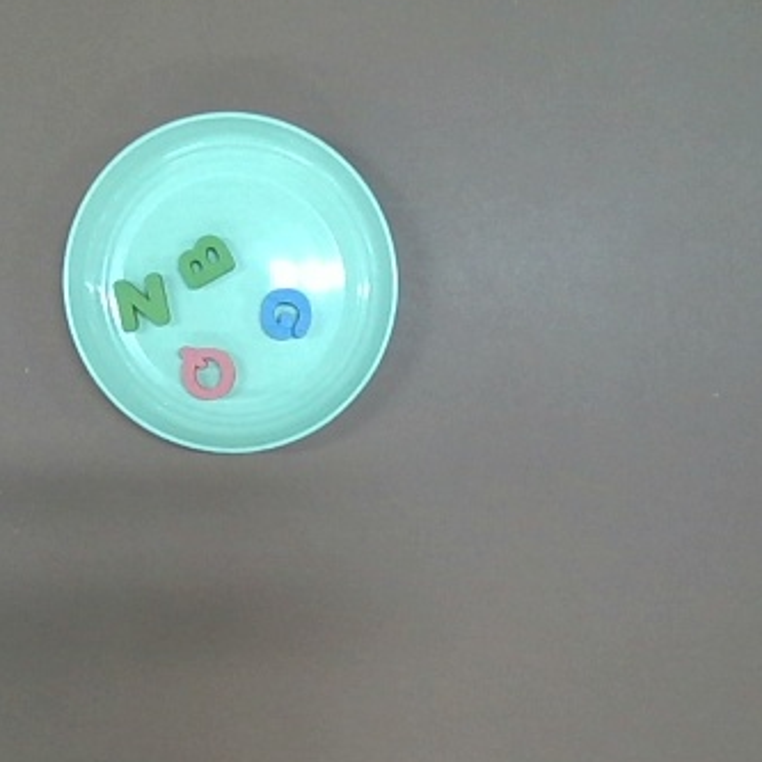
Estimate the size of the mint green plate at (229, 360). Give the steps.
Real span ≈ 19.9 cm
Opposite edges: (231, 113), (231, 451)
Apparent span = 451 - 113 = 338 px
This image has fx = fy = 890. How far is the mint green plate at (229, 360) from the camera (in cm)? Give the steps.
Distance = focal length * real span / apparent span = 890 * 19.9 / 338 = 52.4 cm
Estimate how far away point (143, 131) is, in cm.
53.4
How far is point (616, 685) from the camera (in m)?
0.581
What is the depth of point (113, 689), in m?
0.586
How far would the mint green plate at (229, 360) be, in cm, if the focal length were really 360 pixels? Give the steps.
Distance = focal length * real span / apparent span = 360 * 19.9 / 338 = 21.2 cm
